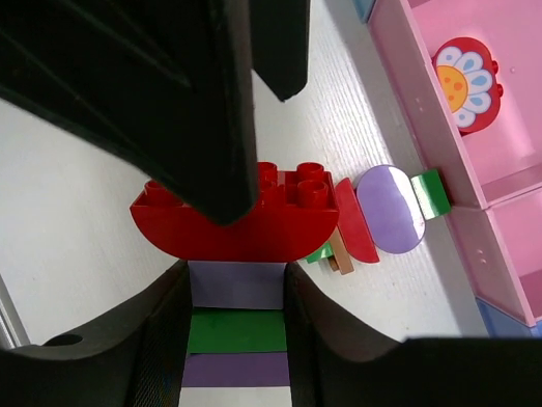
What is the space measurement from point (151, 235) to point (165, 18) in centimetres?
7.4

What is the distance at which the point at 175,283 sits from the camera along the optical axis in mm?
114

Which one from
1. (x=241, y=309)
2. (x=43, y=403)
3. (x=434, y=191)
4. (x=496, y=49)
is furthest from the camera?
(x=496, y=49)

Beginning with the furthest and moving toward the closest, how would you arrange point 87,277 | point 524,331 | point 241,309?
1. point 87,277
2. point 524,331
3. point 241,309

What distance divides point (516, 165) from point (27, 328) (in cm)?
41.5

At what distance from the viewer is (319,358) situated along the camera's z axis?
6.9 cm

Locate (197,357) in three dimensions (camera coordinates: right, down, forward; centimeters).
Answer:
(-2.8, 5.8, 14.9)

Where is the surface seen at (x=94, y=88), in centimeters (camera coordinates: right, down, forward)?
(-3.4, -2.2, 7.8)

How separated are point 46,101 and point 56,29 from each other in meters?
0.013

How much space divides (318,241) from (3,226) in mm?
322

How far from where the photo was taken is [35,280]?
0.334 metres

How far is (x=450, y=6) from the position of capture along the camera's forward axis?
308mm

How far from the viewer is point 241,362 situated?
5.81 inches

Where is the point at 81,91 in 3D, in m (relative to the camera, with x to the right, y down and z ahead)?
(-0.037, -0.021, 0.078)

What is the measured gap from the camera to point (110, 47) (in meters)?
0.072

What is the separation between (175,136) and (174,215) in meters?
0.043

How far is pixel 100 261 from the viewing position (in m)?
0.330

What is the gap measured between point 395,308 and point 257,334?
8.04 inches

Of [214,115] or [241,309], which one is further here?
[241,309]

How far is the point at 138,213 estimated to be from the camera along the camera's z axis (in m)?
0.122

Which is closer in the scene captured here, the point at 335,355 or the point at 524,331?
the point at 335,355

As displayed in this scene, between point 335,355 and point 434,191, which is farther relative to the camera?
point 434,191

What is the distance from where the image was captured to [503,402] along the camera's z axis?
0.104ft
